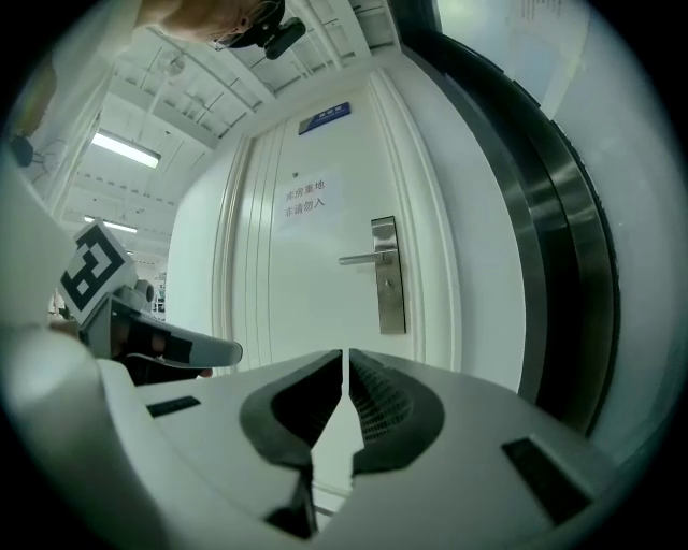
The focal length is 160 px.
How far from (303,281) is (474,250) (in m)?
0.515

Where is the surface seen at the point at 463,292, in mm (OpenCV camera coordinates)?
(282, 46, 332)

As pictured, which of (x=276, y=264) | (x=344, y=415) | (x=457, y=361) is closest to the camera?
(x=457, y=361)

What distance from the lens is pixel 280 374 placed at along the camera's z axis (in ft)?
0.228

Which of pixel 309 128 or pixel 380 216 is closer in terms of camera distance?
pixel 380 216

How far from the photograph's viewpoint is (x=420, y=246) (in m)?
0.382

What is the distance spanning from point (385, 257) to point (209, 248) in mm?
985

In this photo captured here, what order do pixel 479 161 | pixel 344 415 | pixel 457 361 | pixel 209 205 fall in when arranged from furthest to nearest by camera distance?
pixel 209 205
pixel 344 415
pixel 479 161
pixel 457 361

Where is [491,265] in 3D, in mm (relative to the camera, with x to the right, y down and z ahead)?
(355, -18, 311)

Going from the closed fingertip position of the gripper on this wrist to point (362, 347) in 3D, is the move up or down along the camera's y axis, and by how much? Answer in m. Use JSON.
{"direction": "down", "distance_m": 0.161}

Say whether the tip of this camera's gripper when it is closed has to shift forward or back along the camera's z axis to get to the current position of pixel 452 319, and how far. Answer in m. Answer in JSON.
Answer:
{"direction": "forward", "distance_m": 0.214}

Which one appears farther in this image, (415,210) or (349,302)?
(349,302)

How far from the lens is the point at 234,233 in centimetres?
77.1

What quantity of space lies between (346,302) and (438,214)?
348 millimetres

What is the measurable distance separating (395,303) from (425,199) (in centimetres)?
28.9

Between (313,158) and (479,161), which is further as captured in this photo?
(313,158)

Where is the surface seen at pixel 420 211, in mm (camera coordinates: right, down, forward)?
(199, -162, 385)

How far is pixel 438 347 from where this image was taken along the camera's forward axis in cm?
32.9

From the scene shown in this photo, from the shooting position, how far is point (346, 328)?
0.471 m

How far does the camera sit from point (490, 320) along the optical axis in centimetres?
29.8

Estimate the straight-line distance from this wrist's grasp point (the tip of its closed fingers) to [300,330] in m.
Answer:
0.472

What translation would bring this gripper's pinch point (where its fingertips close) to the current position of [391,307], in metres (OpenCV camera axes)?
(0.135, 0.040, 0.316)

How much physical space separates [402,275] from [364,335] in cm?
20.0

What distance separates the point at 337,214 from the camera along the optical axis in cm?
53.4

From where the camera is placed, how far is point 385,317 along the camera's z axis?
42.7cm

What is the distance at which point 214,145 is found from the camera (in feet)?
4.050

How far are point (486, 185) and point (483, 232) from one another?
14.7 cm
